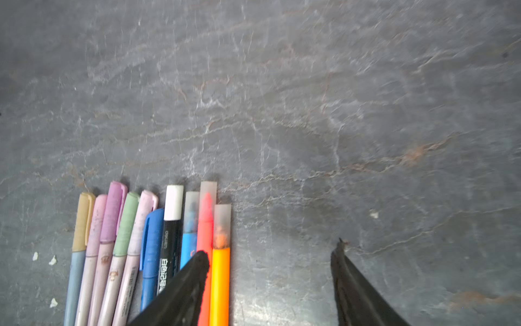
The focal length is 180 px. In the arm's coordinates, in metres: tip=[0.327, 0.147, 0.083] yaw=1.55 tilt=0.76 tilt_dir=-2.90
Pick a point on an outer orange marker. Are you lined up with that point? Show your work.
Outer orange marker: at (220, 282)
Going straight down, the gripper lands at: (285, 240)
Error right in the picture ≈ -0.056 m
Error up in the picture ≈ -0.031 m
Picture right, in the arm's axes = (cos(yaw), sin(yaw)) = (cos(1.55), sin(1.55)) = (0.021, 1.000)
Picture up, in the arm's axes = (-sin(yaw), cos(yaw)) = (-1.000, 0.021)
Move = error right * picture right + error up * picture up = -0.056 * (0.021, 1.000) + (-0.031) * (-1.000, 0.021) = (0.030, -0.057) m
Target = tip + move = (0.327, 0.147) + (0.030, -0.057) = (0.357, 0.090) m
Distance to move = sqrt(0.030^2 + (-0.057)^2) = 0.064 m
Lined up (within 0.02 m)? 0.064 >= 0.02, so no
